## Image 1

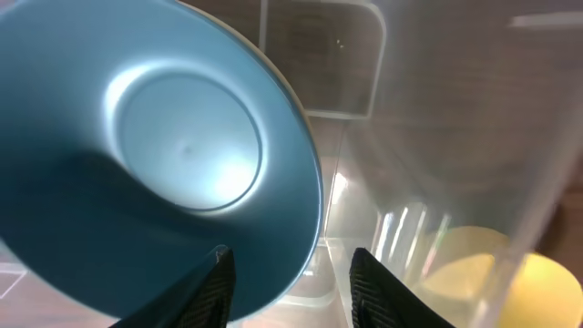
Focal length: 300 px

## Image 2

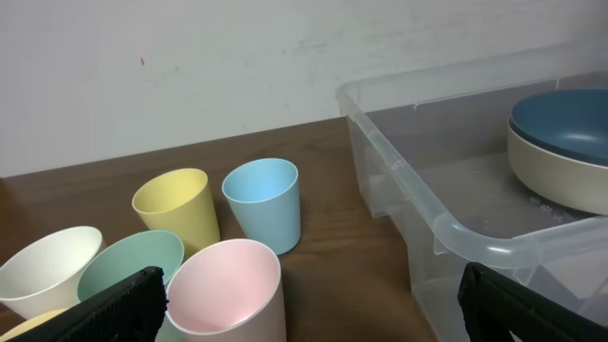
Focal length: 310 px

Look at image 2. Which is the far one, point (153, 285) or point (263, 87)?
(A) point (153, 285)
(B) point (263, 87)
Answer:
B
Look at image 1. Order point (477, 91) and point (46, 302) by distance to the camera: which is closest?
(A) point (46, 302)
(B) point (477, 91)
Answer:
B
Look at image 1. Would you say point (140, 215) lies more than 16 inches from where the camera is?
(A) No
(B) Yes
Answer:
A
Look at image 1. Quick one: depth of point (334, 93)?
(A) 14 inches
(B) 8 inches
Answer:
B
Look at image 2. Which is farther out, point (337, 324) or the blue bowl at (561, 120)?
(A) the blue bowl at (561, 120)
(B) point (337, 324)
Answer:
A
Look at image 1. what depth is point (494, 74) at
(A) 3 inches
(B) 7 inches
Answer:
B
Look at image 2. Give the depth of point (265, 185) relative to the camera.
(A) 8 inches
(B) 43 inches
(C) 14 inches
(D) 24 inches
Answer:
C
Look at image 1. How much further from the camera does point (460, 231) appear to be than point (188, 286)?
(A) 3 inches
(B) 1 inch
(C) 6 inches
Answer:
C
